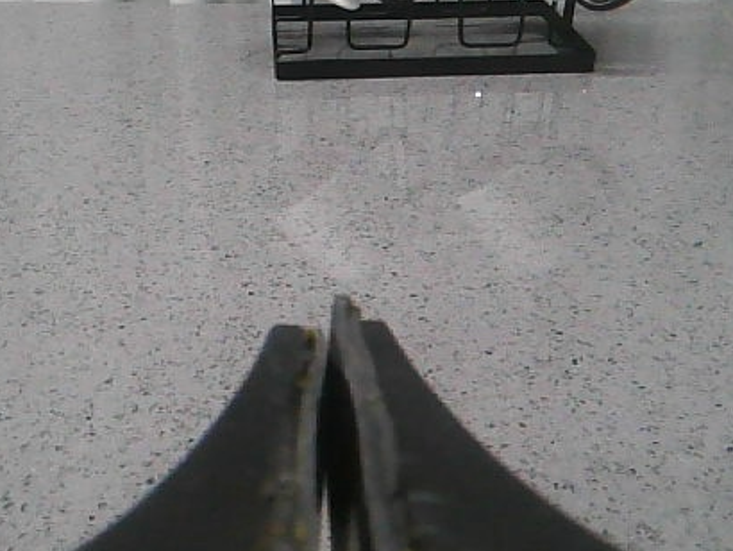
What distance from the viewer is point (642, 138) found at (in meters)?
0.527

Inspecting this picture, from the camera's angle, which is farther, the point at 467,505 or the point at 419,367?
the point at 419,367

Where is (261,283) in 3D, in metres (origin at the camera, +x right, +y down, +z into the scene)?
(-0.047, 0.004, 0.394)

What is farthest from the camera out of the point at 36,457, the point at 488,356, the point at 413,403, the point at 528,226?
the point at 528,226

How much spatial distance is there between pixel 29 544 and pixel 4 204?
22.4cm

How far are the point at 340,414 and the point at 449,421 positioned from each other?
0.062 feet

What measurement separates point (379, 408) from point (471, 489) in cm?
1.8

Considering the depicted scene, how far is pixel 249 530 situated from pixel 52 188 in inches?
16.88

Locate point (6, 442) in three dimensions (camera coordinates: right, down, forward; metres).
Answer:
(-0.127, 0.059, 0.313)

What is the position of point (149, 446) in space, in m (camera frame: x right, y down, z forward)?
(-0.076, 0.059, 0.313)

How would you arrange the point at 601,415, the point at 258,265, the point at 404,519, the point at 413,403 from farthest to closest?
the point at 258,265
the point at 601,415
the point at 413,403
the point at 404,519

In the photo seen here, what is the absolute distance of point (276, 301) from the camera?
0.385 meters

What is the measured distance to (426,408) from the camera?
0.095 metres

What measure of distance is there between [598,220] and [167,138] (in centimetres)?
25.2

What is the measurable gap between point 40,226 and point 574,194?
0.277 meters

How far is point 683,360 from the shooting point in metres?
0.359

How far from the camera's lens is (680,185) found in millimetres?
479

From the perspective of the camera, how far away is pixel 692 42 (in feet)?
2.189

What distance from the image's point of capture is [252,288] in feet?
1.286

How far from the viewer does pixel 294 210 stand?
0.450m

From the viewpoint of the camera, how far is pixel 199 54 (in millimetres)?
635

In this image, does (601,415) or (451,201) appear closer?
(601,415)

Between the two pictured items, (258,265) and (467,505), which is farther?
(258,265)
